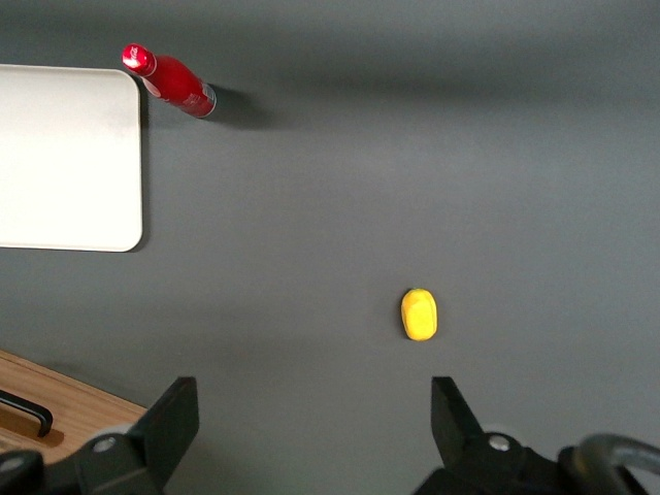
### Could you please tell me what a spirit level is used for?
A spirit level is used to check whether a surface is perfectly horizontal or vertical.

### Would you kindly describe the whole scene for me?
A plain grey surface holds a red bottle beside a cream-white tray with rounded corners at the left, and a small yellow object towards the right. Part of a wooden item with a black handle shows at the lower left. The black fingers of a gripper reach in from the bottom edge.

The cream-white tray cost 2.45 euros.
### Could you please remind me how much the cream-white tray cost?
The cream-white tray cost 2.45 euros.

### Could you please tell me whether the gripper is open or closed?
It is open.

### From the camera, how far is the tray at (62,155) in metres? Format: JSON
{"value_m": 0.591}

